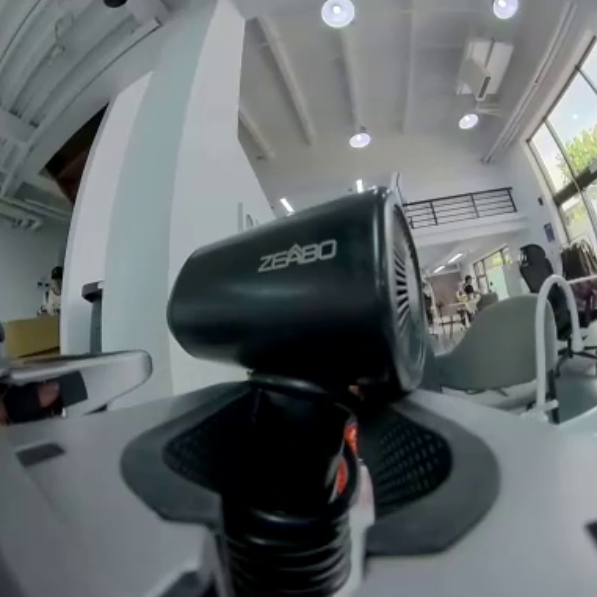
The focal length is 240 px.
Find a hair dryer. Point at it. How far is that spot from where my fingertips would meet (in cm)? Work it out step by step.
Where the fingertips would meet: at (293, 377), depth ≈ 10.7 cm
Hair dryer: at (296, 307), depth ≈ 8.3 cm
Forward = object depth − fingertip depth = 8.3 − 10.7 = -2.4 cm
Right of the fingertips ≈ 0.3 cm
Down from the fingertips ≈ -3.8 cm
Total distance = √(forward² + right² + down²) = √((-2.4)² + 0.3² + (-3.8)²) = 4.5 cm
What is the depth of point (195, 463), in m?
0.062
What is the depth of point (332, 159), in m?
5.794
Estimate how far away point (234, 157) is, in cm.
65.9
